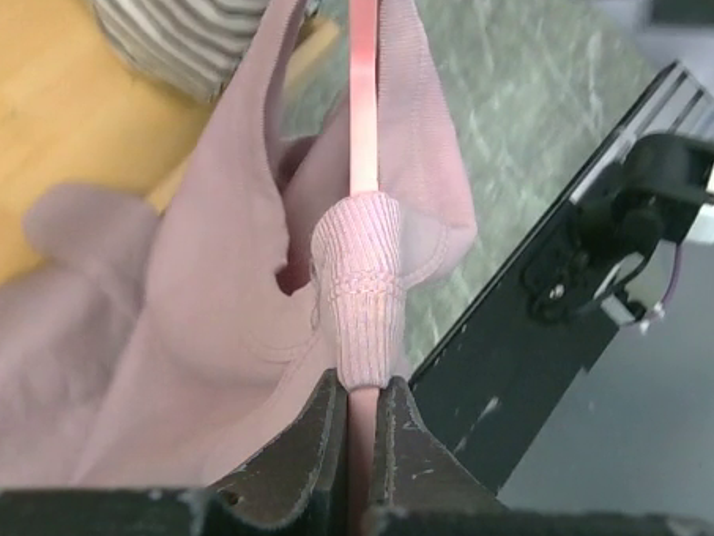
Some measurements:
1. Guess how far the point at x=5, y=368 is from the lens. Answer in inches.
I'd say 14.9 inches.
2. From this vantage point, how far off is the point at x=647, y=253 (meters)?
Around 0.527 meters.
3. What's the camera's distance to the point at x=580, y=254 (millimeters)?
It's roughly 594 millimeters from the lens.
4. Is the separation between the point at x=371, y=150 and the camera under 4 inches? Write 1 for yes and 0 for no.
0
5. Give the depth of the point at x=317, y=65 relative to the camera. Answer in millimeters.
546 millimeters.
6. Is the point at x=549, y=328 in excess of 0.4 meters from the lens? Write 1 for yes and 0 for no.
1
